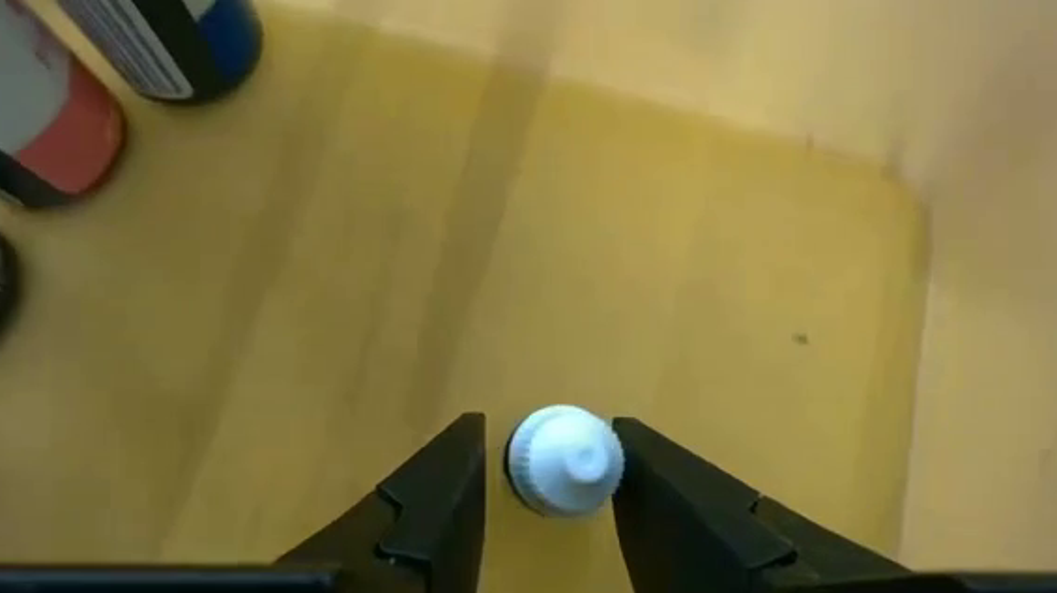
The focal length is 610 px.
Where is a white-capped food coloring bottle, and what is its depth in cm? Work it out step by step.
Location: (564, 459)
Opposite edges: (506, 461), (623, 461)
Size in the image = 623 - 506 = 117 px
Physical size: about 1.8 cm
Distance = focal length * physical size / size in the image = 610 * 1.8 / 117 = 9.4 cm
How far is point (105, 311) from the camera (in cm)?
13.0
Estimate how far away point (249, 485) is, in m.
0.124
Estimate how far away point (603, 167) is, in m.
0.144
